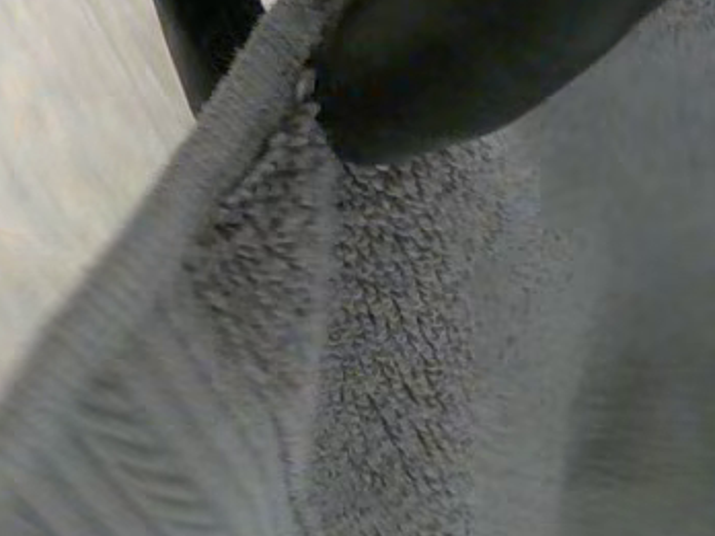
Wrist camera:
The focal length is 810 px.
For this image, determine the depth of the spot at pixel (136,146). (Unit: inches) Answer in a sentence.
Seen from the camera, the spot at pixel (136,146) lies at a depth of 26.4 inches.
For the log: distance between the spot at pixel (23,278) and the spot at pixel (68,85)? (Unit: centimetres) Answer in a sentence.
A straight line from the spot at pixel (23,278) to the spot at pixel (68,85) would be 16.8 centimetres long.
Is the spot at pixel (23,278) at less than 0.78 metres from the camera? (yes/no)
Yes.
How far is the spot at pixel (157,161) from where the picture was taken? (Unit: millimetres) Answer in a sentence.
In this image, the depth of the spot at pixel (157,161) is roughly 676 millimetres.
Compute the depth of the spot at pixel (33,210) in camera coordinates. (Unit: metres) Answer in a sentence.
The spot at pixel (33,210) sits 0.634 metres from the camera.
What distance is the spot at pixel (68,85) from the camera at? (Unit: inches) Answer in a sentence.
From the lens, the spot at pixel (68,85) is about 25.8 inches away.
